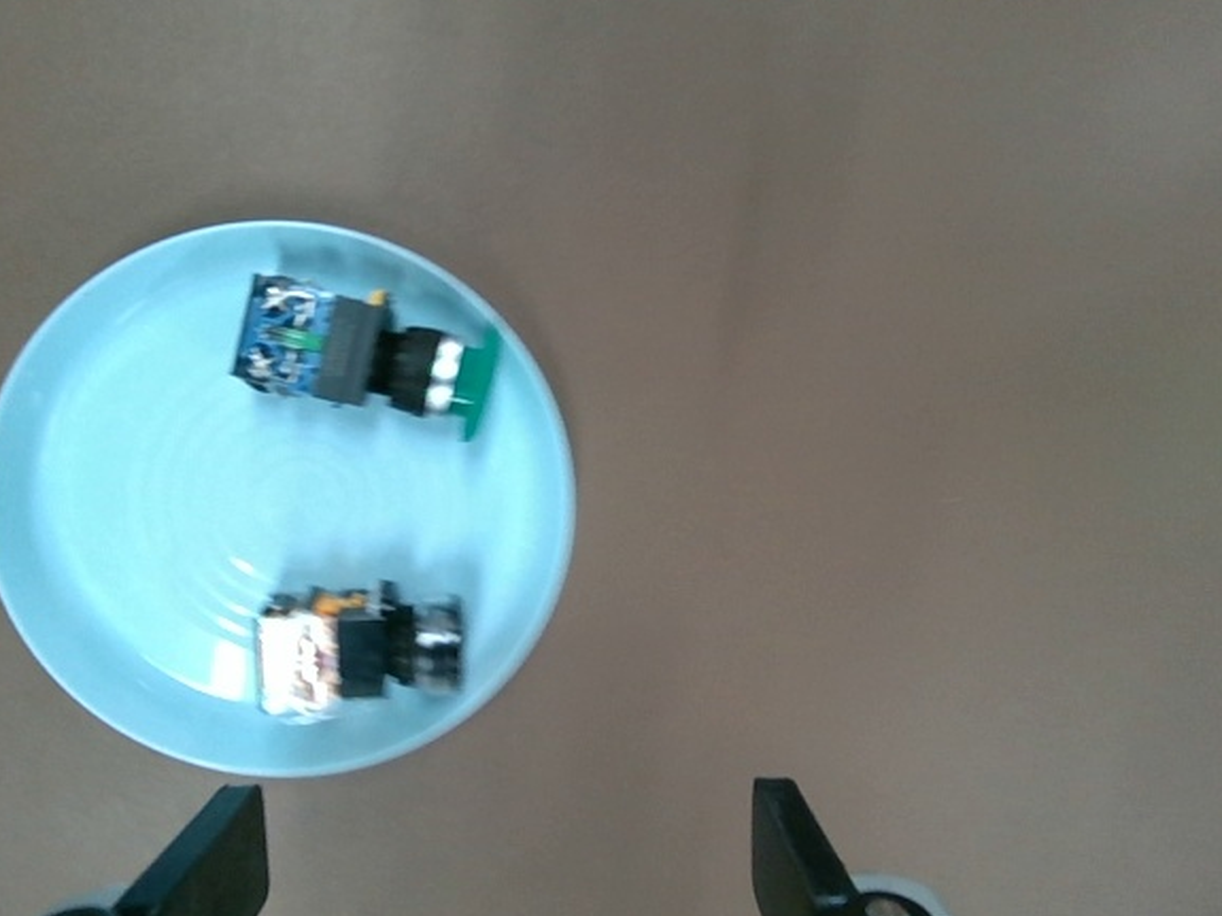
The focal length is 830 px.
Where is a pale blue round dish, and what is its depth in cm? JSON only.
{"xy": [156, 494], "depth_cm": 27.6}
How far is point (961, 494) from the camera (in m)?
0.338
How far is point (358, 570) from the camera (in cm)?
29.4
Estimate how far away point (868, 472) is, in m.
0.328
